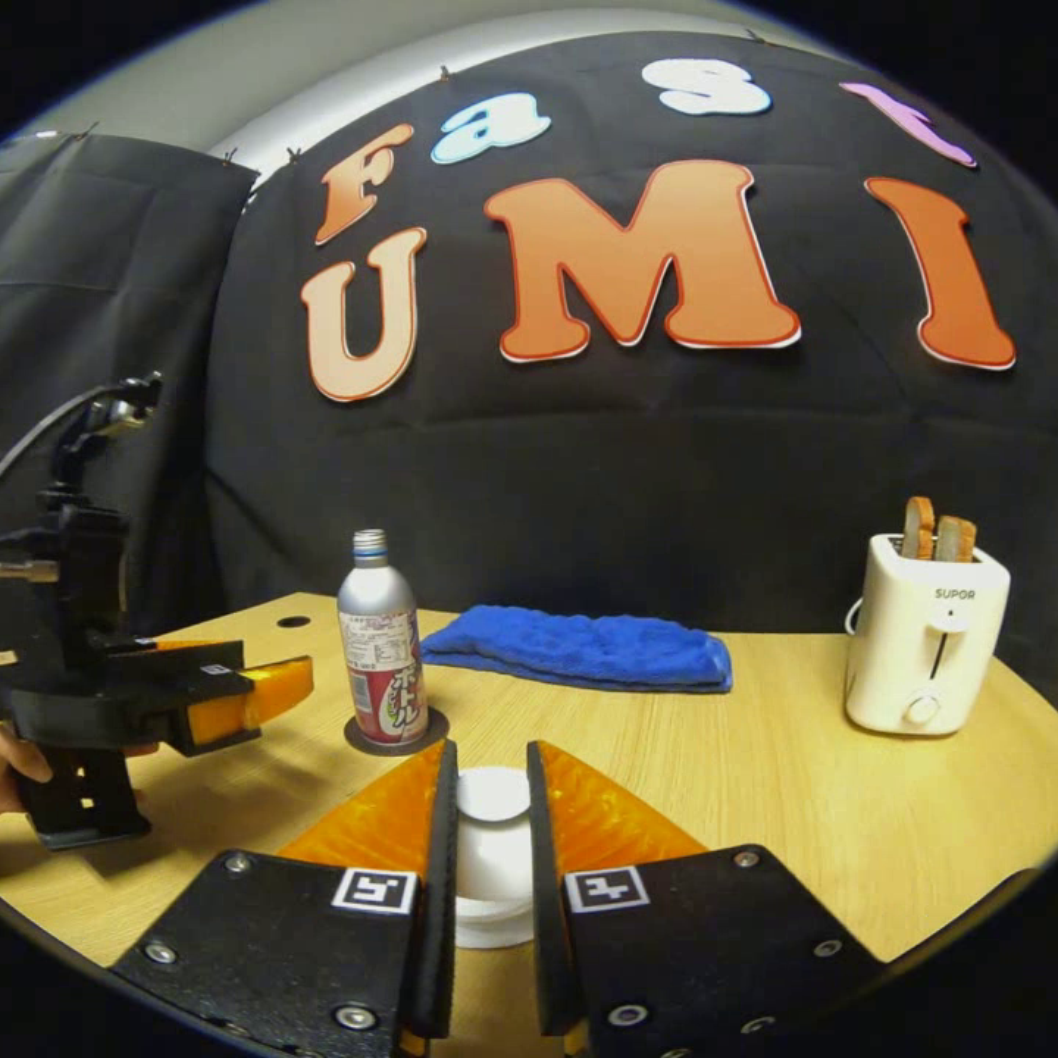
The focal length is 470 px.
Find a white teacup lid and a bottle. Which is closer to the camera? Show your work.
White teacup lid: pixel (494, 883), depth ≈ 8.4 cm
Bottle: pixel (382, 638), depth ≈ 34.3 cm
Compare the depths: 8.4 < 34.3
Answer: white teacup lid
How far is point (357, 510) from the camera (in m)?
0.82
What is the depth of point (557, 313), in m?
0.55
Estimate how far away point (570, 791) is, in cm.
10.9
